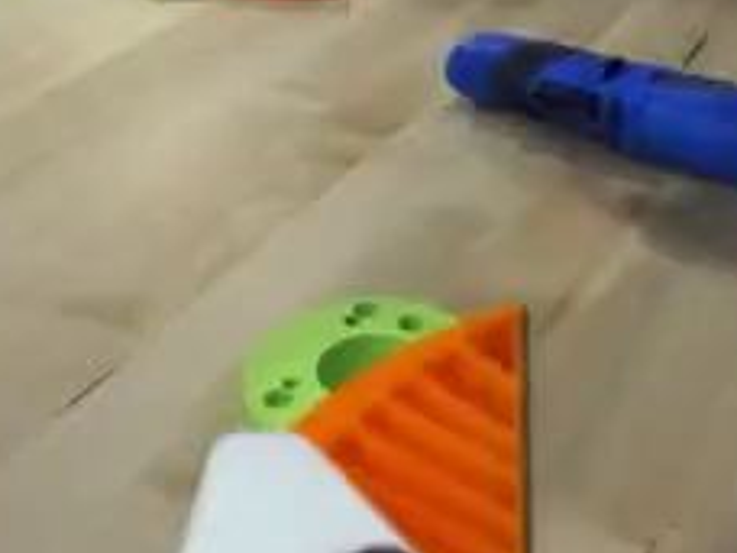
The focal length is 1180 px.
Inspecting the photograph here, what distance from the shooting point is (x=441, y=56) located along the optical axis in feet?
2.217

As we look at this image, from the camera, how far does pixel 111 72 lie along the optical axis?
0.668 metres

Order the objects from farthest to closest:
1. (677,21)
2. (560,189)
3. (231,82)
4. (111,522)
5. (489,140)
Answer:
(677,21), (231,82), (489,140), (560,189), (111,522)

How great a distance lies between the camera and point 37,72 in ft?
2.198

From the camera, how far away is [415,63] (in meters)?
0.669

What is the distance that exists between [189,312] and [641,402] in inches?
7.23

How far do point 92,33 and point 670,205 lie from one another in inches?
14.33

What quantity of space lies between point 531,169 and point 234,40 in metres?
0.223

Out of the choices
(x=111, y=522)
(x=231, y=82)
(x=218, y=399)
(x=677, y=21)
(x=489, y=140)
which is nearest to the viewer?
(x=111, y=522)

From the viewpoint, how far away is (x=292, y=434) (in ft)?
0.514

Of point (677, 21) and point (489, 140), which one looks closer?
point (489, 140)

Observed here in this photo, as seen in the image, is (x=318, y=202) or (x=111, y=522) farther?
(x=318, y=202)

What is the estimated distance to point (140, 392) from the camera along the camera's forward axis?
0.443 metres

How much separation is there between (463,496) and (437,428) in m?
0.013

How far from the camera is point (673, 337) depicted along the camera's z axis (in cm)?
45.4

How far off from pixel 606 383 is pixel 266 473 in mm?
302

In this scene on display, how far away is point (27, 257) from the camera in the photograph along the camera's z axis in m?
0.522

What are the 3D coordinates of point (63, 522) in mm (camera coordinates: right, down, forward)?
(-97, 79, 393)

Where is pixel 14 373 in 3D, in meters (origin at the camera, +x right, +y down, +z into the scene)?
(-0.130, 0.036, 0.458)

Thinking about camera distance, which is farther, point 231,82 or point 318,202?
point 231,82

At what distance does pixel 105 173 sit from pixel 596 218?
0.232 metres

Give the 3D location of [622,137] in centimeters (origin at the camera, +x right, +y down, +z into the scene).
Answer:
(12.2, -6.7, 55.5)

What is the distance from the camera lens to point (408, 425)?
0.165m
